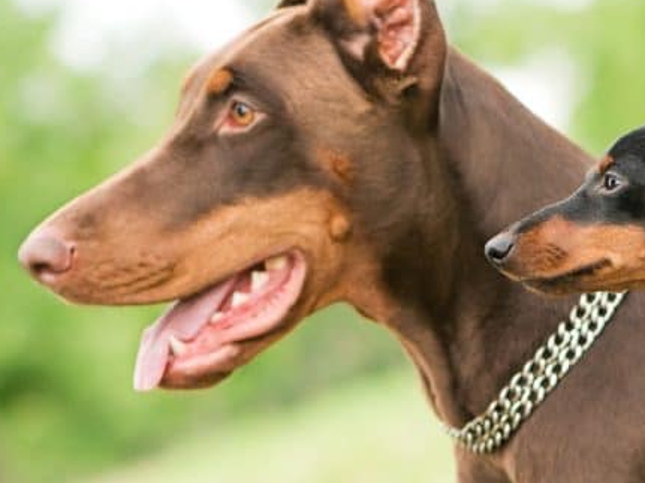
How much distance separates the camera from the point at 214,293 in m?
3.82

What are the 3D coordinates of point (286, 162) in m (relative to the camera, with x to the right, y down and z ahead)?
(-0.08, -0.18, 3.73)

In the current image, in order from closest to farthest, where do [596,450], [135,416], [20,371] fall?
[596,450] → [20,371] → [135,416]

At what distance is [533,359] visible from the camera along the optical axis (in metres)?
3.70

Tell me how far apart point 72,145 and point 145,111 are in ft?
33.2

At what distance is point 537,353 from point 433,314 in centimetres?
27

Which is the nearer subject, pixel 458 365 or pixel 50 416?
pixel 458 365

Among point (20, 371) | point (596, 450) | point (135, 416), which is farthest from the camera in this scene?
point (135, 416)

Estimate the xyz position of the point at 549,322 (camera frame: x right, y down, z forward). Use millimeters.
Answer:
(511, 182, 3717)

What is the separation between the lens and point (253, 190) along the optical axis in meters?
3.71

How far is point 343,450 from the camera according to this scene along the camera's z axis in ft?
46.2

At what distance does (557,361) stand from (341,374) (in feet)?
141

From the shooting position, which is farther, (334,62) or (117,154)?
(117,154)

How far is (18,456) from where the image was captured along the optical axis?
40113 millimetres

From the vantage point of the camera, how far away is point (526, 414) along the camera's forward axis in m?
3.65

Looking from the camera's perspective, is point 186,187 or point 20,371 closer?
point 186,187

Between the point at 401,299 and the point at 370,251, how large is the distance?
15 cm

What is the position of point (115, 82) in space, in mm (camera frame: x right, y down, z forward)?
(-3813, -2934, 31084)

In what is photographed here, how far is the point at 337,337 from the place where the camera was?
4640 centimetres

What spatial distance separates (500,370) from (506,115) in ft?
1.94

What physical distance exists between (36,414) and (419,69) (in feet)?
94.3

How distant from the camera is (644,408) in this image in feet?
11.7

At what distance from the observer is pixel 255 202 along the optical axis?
3.70 meters
